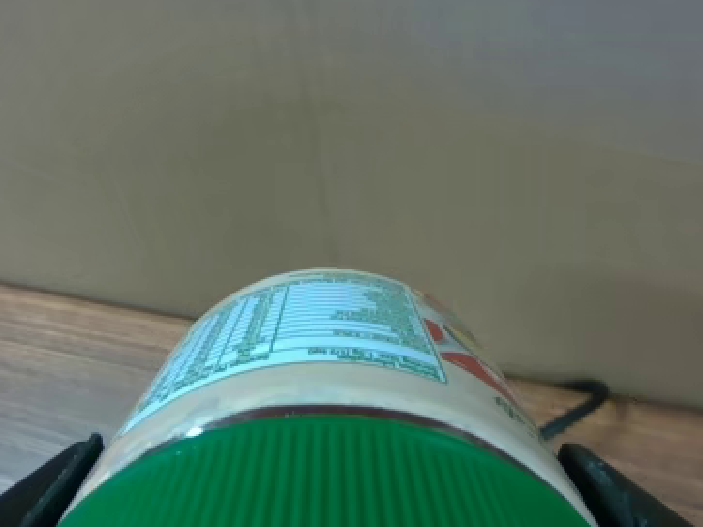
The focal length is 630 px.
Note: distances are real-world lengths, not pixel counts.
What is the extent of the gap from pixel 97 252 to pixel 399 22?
8.01 inches

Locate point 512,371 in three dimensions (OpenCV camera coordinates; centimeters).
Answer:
(7.1, 4.7, 28.1)

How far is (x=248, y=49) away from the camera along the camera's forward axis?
0.190 metres

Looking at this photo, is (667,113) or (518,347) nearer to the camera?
(667,113)

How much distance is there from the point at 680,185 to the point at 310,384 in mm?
156

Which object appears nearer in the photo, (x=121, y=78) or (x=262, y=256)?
(x=121, y=78)

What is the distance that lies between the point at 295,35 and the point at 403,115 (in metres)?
0.040

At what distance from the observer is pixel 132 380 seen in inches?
12.10

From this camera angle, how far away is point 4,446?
0.959ft

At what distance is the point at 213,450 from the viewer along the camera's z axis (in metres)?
0.063

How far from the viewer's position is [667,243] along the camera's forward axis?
0.663ft

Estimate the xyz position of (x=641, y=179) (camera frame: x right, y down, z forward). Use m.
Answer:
(0.085, -0.025, 0.186)

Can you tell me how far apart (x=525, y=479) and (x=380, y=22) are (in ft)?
0.448

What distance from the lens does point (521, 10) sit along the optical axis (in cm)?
15.8

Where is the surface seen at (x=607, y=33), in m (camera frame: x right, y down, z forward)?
(0.064, -0.057, 0.156)

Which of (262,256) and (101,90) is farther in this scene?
(262,256)

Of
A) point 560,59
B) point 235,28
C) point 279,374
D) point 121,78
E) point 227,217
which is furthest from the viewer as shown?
point 227,217

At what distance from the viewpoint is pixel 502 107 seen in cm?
18.0

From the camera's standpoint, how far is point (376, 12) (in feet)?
0.554

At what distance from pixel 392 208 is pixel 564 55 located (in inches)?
3.20

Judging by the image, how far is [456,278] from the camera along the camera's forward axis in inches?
9.59

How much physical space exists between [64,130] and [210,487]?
22.2cm

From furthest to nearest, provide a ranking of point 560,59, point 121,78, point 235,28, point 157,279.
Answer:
point 157,279, point 121,78, point 235,28, point 560,59
